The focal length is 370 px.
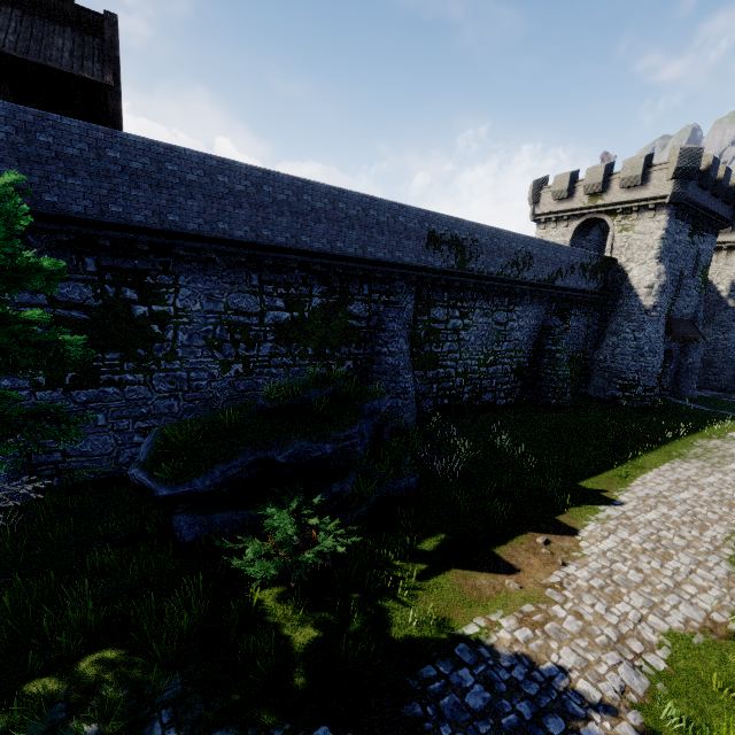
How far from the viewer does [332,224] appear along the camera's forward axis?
14664 mm

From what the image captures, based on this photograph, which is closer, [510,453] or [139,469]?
[139,469]

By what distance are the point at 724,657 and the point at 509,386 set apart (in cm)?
1773

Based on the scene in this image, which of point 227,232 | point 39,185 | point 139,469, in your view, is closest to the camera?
point 139,469

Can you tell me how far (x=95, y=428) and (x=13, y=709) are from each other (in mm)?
8729

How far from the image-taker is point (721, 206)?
27.5 metres

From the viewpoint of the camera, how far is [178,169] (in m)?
11.6

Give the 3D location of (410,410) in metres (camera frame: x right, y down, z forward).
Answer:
(2.04, 2.04, 17.38)

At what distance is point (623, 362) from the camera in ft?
86.3

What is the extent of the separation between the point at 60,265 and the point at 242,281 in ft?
26.2

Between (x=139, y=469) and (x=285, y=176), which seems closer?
(x=139, y=469)

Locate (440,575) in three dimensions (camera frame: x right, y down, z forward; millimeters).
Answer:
(1701, 4861, 8570)

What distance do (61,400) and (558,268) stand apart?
25830mm

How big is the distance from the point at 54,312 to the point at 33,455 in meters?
4.53

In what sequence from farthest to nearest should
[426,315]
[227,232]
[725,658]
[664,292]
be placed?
1. [664,292]
2. [426,315]
3. [227,232]
4. [725,658]

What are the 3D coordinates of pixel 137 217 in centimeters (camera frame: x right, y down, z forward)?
(-705, -459, 1125)

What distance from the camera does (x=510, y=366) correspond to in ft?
77.5

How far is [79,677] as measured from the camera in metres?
5.58

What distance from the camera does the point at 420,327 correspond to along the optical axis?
1889cm

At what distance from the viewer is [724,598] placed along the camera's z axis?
8273 mm

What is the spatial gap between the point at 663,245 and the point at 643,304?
4104mm

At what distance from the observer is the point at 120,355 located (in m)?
12.2

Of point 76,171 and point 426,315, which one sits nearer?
point 76,171
